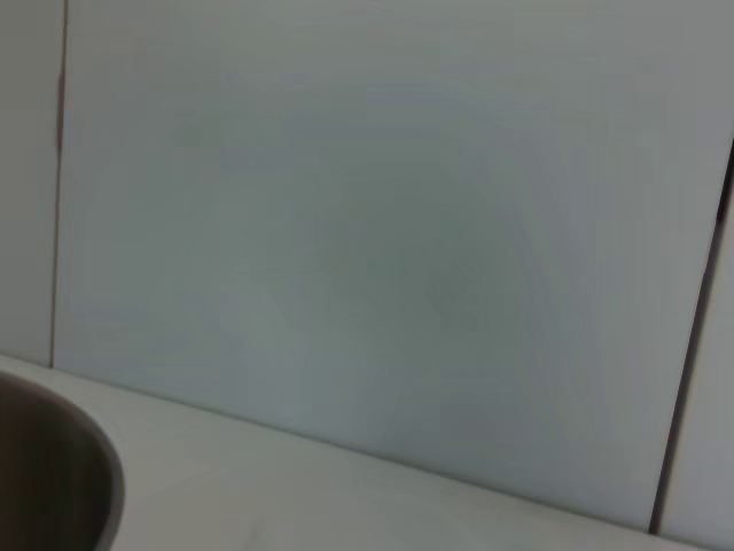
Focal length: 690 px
Next, the distance between the surface at (404,488) and the surface at (7,442). Tell me briefly.

Approximately 22.5 cm.

Depth check: is the surface at (232,268) in front of the surface at (7,442) from the camera's point of view?

no

Say whether the surface at (227,115) sits closer to the lens than the surface at (25,263) does.

yes

Find the real distance, not the image one, between the surface at (25,263) and the surface at (367,437). Tell me briefly.

26.7 cm or so.

Who's farther from the camera here, the surface at (523,133) or the surface at (367,437)? Answer in a sentence.

It's the surface at (367,437).

depth from camera for the surface at (404,488)
Tell me briefly.

Depth: 37.9 cm.

Could you tell me how far apart the surface at (227,115) and the surface at (523,133) really are? Tell me briefly.

Just about 17.3 cm.

